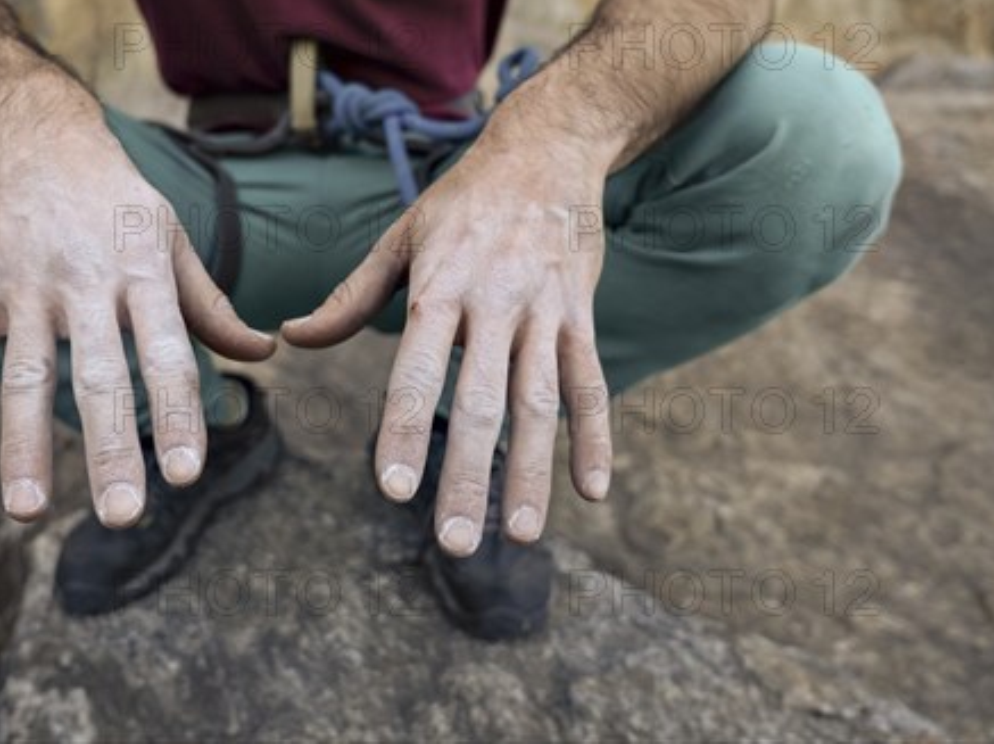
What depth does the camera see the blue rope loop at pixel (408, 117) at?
114.4 centimetres.
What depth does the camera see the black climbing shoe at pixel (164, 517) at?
113.4 centimetres.
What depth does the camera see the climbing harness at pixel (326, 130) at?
119.1 centimetres.
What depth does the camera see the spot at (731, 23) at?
108.0 centimetres.
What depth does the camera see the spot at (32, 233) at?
90.9 centimetres.
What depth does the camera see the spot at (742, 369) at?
149.0 centimetres.
